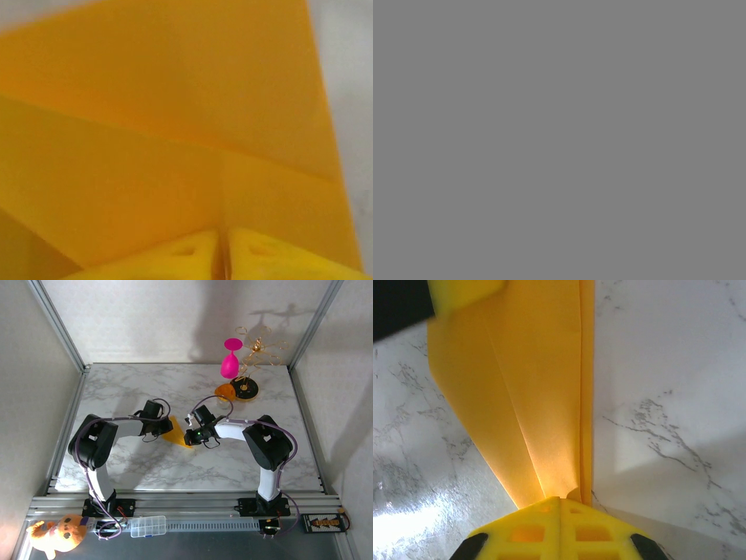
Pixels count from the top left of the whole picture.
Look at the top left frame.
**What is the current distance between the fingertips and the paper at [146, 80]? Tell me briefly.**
Distance from the claw tips to the paper at [146, 80] is estimated at 4.4 centimeters.

